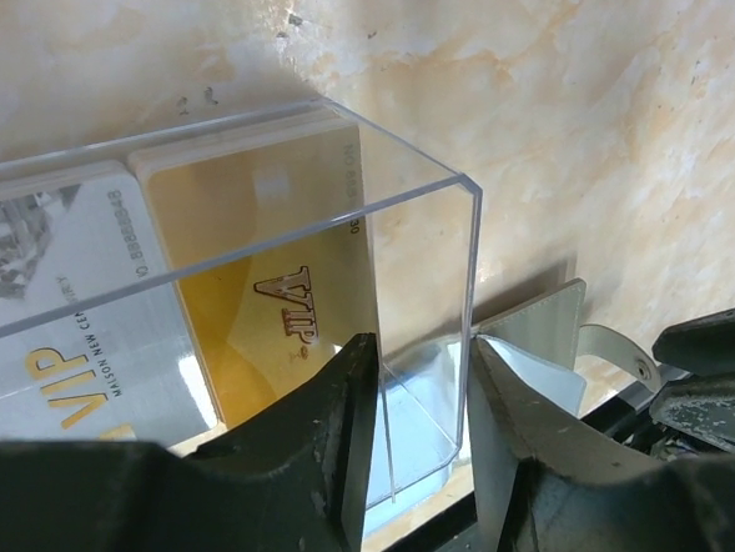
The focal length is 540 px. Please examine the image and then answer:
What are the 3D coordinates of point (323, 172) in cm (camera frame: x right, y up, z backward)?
(-1.1, 2.6, -14.0)

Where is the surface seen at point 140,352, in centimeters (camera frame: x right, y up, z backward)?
(-5.9, -2.0, -14.7)

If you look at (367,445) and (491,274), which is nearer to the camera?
(367,445)

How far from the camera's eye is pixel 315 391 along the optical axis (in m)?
0.102

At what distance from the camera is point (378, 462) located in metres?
0.235

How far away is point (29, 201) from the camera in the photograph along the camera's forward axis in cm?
12.0

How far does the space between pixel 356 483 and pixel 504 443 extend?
1.62 inches

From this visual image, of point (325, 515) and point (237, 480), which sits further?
point (325, 515)

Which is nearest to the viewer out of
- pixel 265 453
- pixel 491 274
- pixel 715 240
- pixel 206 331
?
pixel 265 453

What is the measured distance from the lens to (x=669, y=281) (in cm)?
31.9

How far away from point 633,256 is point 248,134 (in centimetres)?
22.6

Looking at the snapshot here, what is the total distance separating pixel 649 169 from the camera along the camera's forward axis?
246mm

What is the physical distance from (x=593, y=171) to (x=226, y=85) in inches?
6.27

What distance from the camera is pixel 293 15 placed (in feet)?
0.444

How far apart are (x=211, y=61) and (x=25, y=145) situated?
4.4cm

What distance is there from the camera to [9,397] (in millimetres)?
138

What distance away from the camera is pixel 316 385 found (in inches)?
4.18

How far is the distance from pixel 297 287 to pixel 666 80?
0.605 ft

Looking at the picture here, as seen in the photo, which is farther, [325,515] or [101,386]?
[101,386]

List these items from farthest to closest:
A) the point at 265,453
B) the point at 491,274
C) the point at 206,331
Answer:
the point at 491,274, the point at 206,331, the point at 265,453

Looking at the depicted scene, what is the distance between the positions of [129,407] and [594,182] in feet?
0.650

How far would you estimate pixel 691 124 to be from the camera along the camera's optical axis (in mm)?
245

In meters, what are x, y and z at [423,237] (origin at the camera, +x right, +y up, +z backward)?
(0.021, 0.014, -0.196)
